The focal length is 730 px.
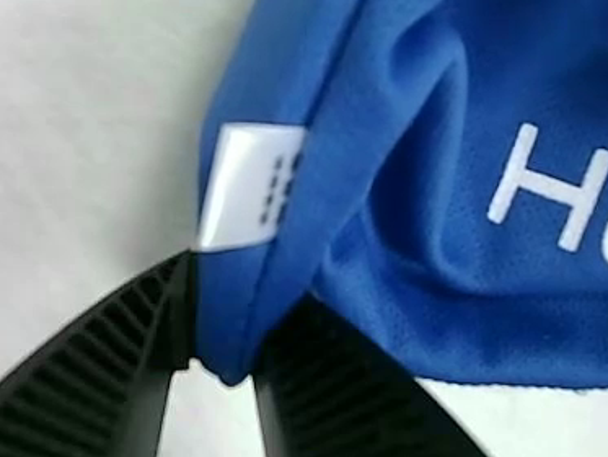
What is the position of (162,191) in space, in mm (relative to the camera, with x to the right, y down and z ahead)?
(-29, -7, 149)

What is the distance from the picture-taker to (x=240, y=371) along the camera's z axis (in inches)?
4.76

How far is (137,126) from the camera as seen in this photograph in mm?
142

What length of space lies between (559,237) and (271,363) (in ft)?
0.218

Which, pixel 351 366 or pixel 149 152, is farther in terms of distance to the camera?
pixel 149 152

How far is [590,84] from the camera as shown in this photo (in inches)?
5.40

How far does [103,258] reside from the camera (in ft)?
0.509

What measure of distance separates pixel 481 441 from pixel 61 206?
0.364ft

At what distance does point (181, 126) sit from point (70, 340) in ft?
0.172

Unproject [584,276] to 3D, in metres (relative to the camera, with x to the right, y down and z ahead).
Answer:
(0.054, 0.009, 0.149)

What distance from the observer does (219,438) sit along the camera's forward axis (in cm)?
17.7

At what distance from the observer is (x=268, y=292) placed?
11.6cm

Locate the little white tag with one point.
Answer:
[251,181]

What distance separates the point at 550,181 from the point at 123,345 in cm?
8.5

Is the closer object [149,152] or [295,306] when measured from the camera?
[295,306]

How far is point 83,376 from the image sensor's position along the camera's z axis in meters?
0.100

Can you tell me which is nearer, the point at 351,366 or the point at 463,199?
the point at 351,366

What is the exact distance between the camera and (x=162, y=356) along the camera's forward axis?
0.113 meters
